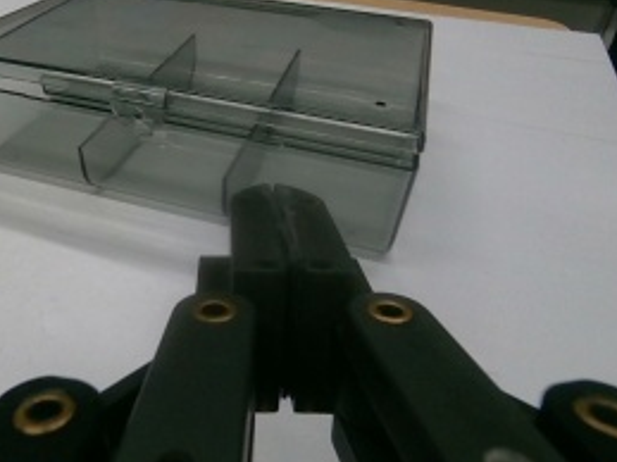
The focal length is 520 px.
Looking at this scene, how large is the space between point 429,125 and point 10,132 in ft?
0.66

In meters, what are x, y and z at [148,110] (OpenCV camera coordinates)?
(-0.054, -0.041, 0.169)

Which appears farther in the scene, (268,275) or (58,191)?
(58,191)

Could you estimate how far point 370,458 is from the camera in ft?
0.22

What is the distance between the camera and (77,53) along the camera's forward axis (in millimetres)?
251

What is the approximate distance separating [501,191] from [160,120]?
153mm

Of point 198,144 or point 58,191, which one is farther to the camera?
point 58,191

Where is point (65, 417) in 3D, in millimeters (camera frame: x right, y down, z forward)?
(-25, 20, 52)

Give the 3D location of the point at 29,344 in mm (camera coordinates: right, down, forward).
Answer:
(-85, 35, 149)

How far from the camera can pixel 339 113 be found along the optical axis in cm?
27.0

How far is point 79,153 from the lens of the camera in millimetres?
185

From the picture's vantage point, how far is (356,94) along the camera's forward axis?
0.27 m

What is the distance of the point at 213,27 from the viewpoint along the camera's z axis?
0.869 feet

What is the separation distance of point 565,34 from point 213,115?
1.085 ft

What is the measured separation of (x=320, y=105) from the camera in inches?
10.82

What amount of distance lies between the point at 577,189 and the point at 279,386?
215 mm

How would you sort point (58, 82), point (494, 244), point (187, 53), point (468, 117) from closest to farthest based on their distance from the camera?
point (58, 82), point (494, 244), point (187, 53), point (468, 117)

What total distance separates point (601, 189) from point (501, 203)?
0.05 metres

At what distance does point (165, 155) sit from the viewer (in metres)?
0.18

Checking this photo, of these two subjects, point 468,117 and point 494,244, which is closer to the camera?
point 494,244

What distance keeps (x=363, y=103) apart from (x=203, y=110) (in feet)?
0.41

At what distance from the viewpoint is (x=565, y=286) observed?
0.661ft

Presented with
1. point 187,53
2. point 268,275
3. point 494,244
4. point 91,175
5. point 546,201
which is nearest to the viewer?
point 268,275
